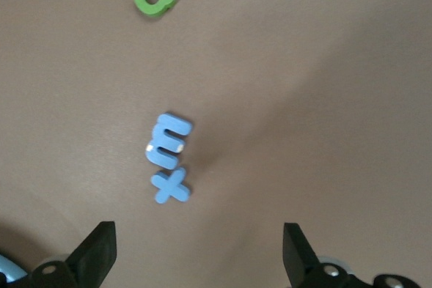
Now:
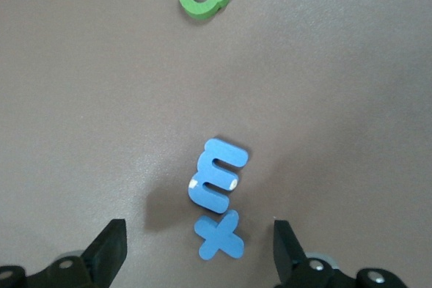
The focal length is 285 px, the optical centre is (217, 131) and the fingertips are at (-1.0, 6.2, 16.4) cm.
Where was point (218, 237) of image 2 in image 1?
[170, 187]
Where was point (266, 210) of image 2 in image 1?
[207, 165]
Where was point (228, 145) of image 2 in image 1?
[176, 119]
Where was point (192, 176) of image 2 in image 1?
[149, 142]
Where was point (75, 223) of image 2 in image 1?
[57, 180]
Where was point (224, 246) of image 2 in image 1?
[174, 193]
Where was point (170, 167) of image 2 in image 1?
[132, 135]
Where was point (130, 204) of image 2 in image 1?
[101, 164]
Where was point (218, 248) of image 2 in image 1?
[169, 194]
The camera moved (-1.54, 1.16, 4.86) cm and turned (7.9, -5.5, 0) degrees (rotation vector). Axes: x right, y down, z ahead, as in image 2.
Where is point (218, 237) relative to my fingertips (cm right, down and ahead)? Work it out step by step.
In image 1: (170, 187)
Lens distortion: small
Corrected for the turn = (170, 187) rotated by (-7.9, 5.5, 0) degrees = (197, 228)
Disparity in x = 197 − 218 = -21 px
Pixels from centre = 197 − 217 = -20 px
Depth = (focal length × move right − pixels from centre × move ahead) ÷ disparity = (285 × (-1.54) − (-20) × 4.86) ÷ (-21) = (-438.9 − (-97.2)) ÷ (-21) = -341.7 ÷ (-21) = 16.3 cm
Right of the camera = (x − centre x) × depth ÷ focal length = (218 − 217) × 16.3 ÷ 285 = 0.1 cm
Down from the camera = (y − centre y) × depth ÷ focal length = (237 − 131) × 16.3 ÷ 285 = 6.1 cm
Offset = (right, down, depth) − fingertips = (0.1, 6.1, 16.3) − (-1.0, 6.2, 16.4) = (1.1, -0.1, -0.1) cm
Would closing now pinch that exact spot? yes
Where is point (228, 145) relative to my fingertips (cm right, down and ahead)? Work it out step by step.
In image 1: (176, 119)
Lens distortion: small
Corrected for the turn = (176, 119) rotated by (-7.9, 5.5, 0) degrees = (204, 158)
Disparity in x = 204 − 228 = -24 px
Pixels from centre = 204 − 217 = -13 px
Depth = (focal length × move right − pixels from centre × move ahead) ÷ disparity = (285 × (-1.54) − (-13) × 4.86) ÷ (-24) = (-438.9 − (-63.18)) ÷ (-24) = -375.72 ÷ (-24) = 15.7 cm
Right of the camera = (x − centre x) × depth ÷ focal length = (228 − 217) × 15.7 ÷ 285 = 0.6 cm
Down from the camera = (y − centre y) × depth ÷ focal length = (145 − 131) × 15.7 ÷ 285 = 0.8 cm
Offset = (right, down, depth) − fingertips = (0.6, 0.8, 15.7) − (-1.0, 6.2, 16.4) = (1.6, -5.4, -0.7) cm
Would closing now pinch that exact spot? no
